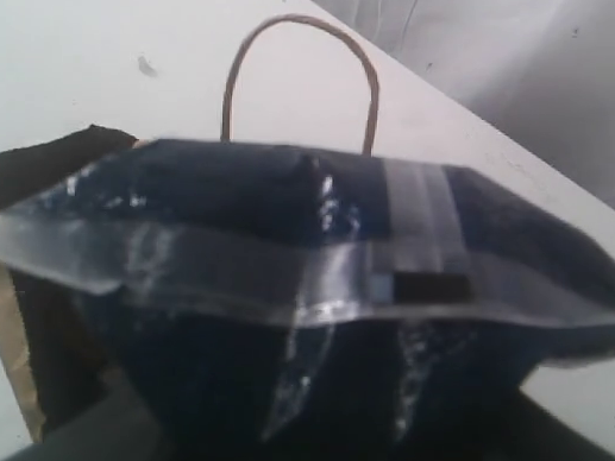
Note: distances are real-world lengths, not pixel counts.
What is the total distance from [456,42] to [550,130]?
150 mm

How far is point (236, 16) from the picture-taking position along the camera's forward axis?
0.655 meters

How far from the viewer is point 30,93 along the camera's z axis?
590 millimetres

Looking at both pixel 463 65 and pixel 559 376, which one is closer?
pixel 559 376

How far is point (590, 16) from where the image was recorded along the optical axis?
543 mm

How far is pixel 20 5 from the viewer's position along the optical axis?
25.11 inches

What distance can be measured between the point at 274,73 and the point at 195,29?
0.105 metres

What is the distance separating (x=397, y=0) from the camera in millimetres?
697

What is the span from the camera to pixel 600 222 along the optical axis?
22.37 inches

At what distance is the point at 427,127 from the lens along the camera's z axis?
1.987 ft

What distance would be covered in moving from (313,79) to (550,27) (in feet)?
0.815

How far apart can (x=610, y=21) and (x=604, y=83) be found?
0.069 metres

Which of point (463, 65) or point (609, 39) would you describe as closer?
point (609, 39)

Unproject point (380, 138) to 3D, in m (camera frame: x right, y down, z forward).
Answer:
(0.075, -0.095, 0.597)

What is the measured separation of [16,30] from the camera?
0.623 metres

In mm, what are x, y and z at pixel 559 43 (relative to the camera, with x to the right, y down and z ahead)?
(258, -192, 584)

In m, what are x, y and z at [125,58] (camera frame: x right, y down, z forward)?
(-0.192, -0.181, 0.617)

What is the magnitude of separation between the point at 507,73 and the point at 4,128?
527 mm

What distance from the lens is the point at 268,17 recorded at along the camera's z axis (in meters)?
0.658

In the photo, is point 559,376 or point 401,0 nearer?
point 559,376

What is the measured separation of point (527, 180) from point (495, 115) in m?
0.138
